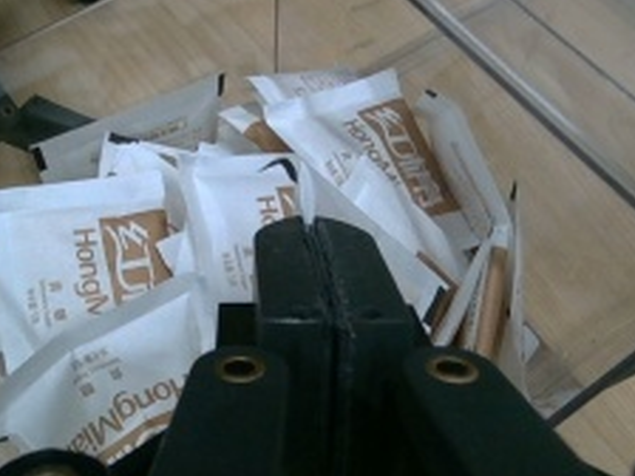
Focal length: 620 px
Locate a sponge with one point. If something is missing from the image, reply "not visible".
not visible

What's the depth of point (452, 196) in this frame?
7.8 in

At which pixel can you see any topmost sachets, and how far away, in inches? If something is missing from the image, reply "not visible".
(80, 253), 6.3 in

